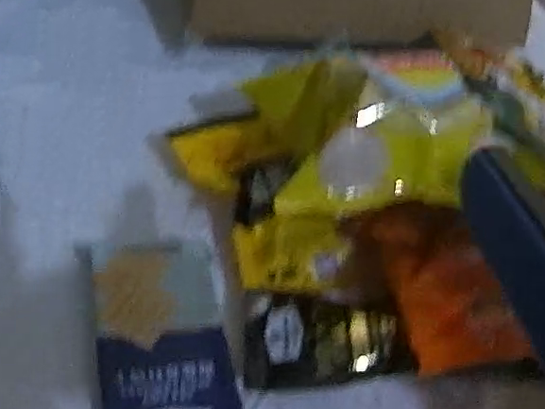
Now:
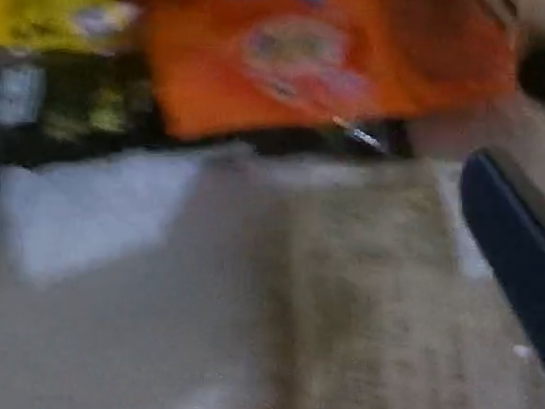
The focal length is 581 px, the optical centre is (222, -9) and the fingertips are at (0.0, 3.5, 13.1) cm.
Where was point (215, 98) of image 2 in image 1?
[443, 346]
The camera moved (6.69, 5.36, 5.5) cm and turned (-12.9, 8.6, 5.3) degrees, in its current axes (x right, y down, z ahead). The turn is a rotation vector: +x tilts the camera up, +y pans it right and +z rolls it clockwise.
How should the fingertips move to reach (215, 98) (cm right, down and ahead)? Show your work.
Match in image 1: (443, 346)
Lens distortion: too large to triangulate
Depth by eye ≈ 15.8 cm
Right of the camera = (x - centre x) * depth / focal length = (215 - 222) * 15.8 / 581 = -0.2 cm
Down from the camera = (y - centre y) * depth / focal length = (98 - (-9)) * 15.8 / 581 = 2.9 cm
Offset = (right, down, depth) - fingertips = (-0.2, 2.9, 15.8) - (0.0, 3.5, 13.1) = (-0.2, -0.6, 2.7) cm
Between the fingers? no
